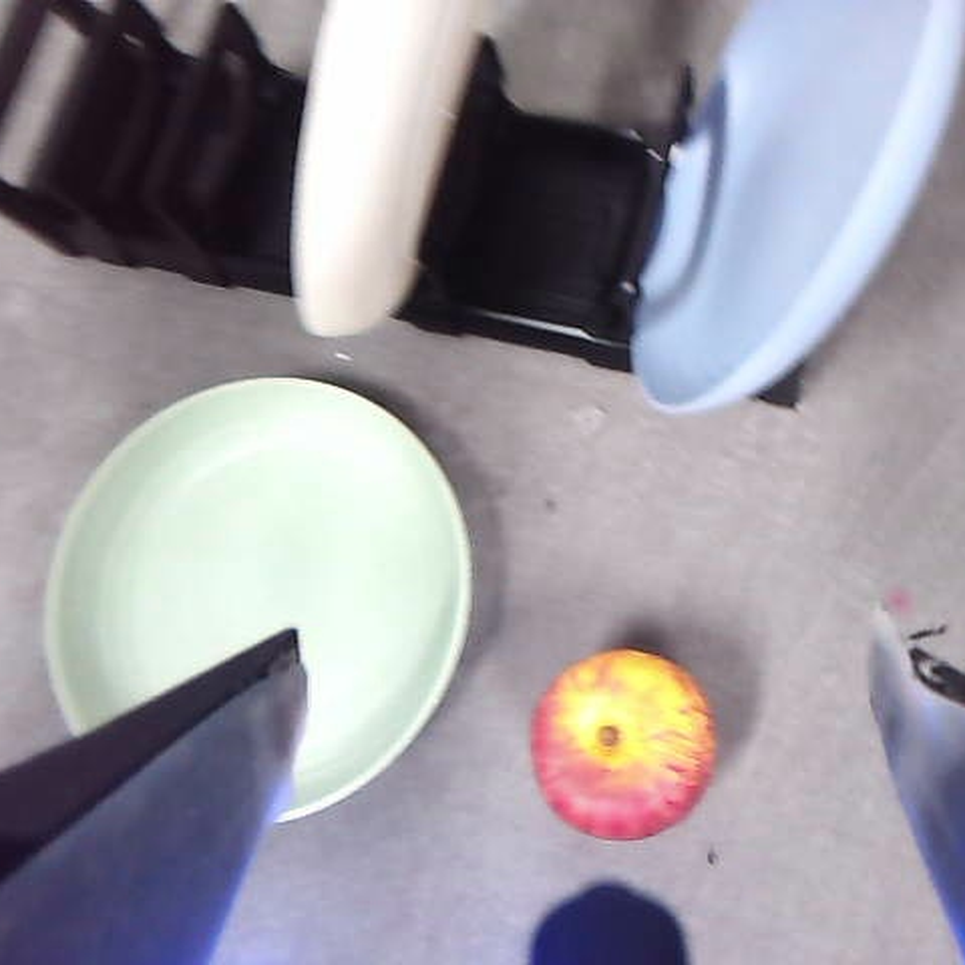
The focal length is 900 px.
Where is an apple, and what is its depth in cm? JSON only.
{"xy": [624, 740], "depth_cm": 33.3}
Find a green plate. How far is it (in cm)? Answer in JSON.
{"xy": [256, 563], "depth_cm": 43.4}
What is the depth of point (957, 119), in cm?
42.8
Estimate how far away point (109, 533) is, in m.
0.433
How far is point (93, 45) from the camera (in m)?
0.423
